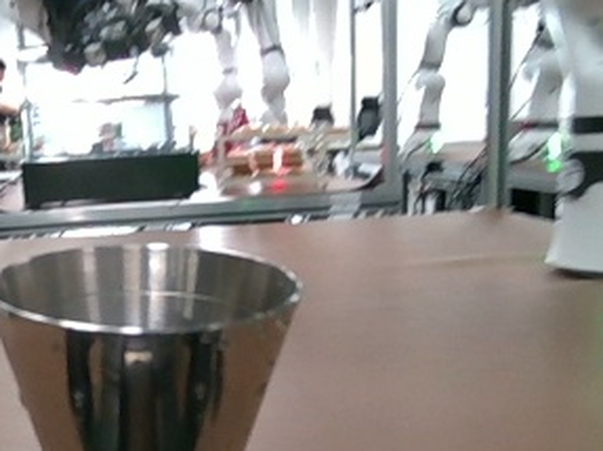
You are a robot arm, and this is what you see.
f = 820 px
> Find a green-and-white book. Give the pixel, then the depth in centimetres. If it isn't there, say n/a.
n/a
> Find the cup. Give the pixel, then the depth in centimetres. If it isn't there, say n/a.
x=137, y=401, 10.3 centimetres
> What's the camera's distance to pixel x=253, y=162? Answer in a sentence.
The photo places pixel x=253, y=162 at a depth of 249.0 centimetres.
> Tell me the distance between the camera and pixel x=349, y=403. Answer in a sentence.
Pixel x=349, y=403 sits 58.3 centimetres from the camera.
